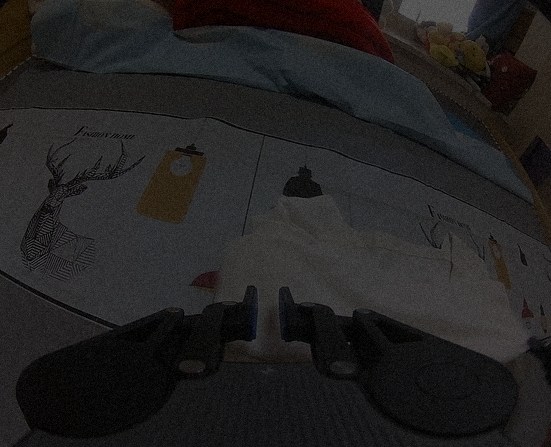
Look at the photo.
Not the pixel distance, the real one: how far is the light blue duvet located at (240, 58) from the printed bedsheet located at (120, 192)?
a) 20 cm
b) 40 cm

b

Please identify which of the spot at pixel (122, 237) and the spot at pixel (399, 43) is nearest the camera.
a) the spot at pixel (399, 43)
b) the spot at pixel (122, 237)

b

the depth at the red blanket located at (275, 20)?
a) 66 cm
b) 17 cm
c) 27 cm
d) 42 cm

d

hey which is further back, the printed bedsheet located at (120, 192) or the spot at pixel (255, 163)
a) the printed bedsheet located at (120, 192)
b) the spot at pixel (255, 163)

b

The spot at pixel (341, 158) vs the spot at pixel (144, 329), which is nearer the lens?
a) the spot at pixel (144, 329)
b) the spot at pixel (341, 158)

a

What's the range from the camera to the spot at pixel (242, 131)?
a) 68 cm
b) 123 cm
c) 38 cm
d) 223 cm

c

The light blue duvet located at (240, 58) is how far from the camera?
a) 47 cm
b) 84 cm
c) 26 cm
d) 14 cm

a

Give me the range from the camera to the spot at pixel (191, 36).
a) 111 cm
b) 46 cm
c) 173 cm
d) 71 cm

b

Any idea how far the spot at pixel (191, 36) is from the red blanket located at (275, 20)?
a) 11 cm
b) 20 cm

b

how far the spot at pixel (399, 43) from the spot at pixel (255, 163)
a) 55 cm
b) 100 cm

b

